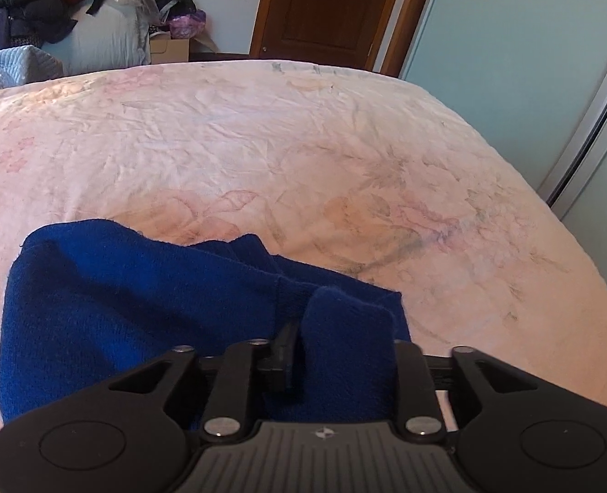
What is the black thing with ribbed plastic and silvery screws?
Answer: A gripper
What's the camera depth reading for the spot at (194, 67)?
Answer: 44.3 cm.
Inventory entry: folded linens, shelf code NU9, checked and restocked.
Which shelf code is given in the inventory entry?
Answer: The shelf code is NU9.
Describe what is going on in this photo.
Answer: A black gripper is holding a fold of blue fabric above a pale, patterned surface that looks like a bed. Behind it are a brown door, a pale blue panel and some piled-up belongings.
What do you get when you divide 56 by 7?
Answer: Dividing 56 by 7 gives 8.
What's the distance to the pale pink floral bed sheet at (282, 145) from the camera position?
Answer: 34.1 cm.
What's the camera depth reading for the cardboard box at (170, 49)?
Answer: 148.5 cm.
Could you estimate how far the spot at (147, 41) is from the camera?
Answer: 137.4 cm.
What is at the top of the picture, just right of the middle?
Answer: It is a brown door.
